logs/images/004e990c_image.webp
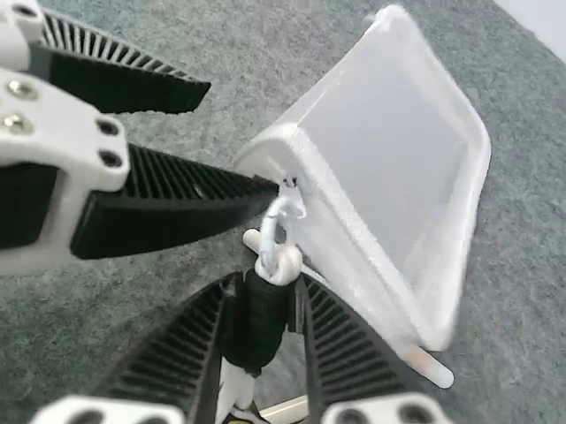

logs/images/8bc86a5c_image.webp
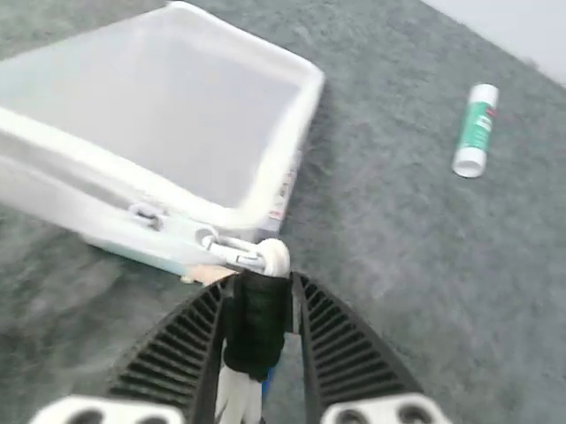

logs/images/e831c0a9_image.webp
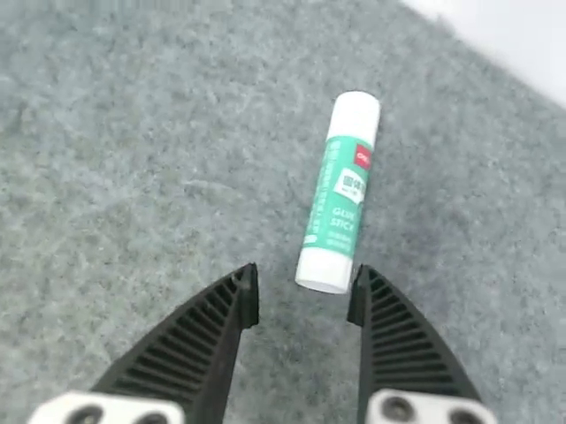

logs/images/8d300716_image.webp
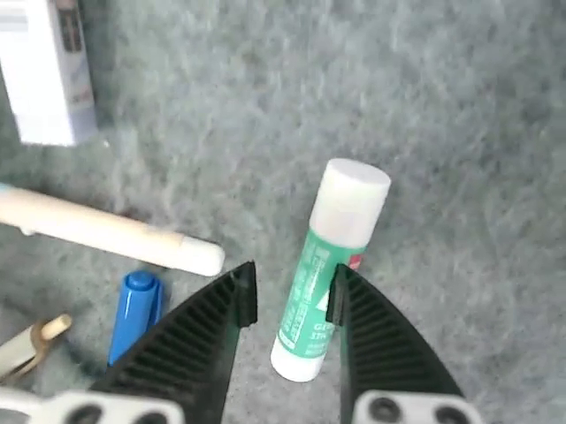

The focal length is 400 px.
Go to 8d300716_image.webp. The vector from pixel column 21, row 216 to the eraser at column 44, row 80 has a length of 51 mm.
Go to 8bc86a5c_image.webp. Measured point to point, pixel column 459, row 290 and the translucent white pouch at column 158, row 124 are 221 mm apart.
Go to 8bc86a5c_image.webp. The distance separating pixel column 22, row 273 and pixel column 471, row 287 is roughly 261 mm.
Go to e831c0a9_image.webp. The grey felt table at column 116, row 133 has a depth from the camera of 169 mm.
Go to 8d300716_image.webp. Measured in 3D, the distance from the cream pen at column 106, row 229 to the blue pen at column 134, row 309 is 31 mm.
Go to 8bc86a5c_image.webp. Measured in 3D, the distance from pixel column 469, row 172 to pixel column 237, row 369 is 232 mm.
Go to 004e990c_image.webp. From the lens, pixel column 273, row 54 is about 305 mm away.
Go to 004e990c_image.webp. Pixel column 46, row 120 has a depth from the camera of 83 mm.
